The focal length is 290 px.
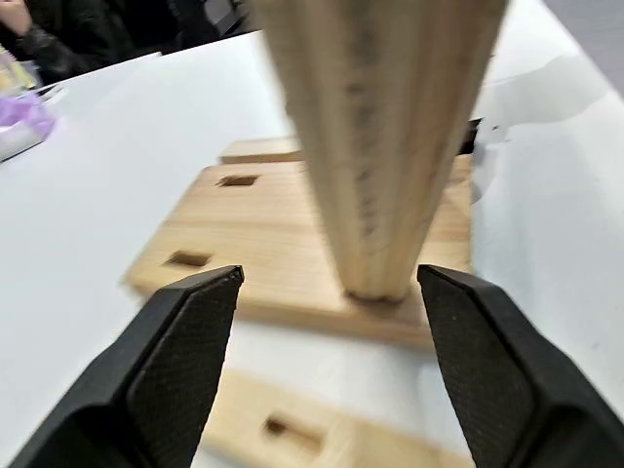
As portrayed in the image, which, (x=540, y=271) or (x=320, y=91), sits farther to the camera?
(x=540, y=271)

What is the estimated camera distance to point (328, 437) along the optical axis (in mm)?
135

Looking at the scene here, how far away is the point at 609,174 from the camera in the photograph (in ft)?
0.667

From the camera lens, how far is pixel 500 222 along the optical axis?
20.1 centimetres

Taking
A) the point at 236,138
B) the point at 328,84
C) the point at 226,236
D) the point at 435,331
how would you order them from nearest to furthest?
the point at 328,84 < the point at 435,331 < the point at 226,236 < the point at 236,138

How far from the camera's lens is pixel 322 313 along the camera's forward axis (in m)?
0.167

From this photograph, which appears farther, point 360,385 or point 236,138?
point 236,138

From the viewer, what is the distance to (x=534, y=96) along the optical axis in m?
0.279

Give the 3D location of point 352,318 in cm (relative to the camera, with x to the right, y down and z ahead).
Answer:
(1.7, 3.6, 16.0)

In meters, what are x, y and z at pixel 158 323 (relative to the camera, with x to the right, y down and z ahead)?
(-0.034, 0.015, 0.061)

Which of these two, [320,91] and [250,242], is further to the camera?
[250,242]

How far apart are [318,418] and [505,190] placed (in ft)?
0.655

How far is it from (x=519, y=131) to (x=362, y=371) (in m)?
0.242

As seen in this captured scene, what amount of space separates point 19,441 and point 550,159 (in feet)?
1.389

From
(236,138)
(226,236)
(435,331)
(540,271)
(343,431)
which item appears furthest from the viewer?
(236,138)

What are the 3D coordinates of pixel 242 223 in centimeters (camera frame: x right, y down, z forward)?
(-6.1, -2.3, 22.9)

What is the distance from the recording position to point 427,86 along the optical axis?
0.061m

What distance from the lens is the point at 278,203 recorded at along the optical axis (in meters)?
0.234

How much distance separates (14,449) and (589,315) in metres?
0.353

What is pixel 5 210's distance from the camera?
0.401 metres

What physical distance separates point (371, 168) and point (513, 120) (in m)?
0.262

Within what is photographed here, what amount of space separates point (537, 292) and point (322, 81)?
169 mm

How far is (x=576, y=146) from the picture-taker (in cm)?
22.7
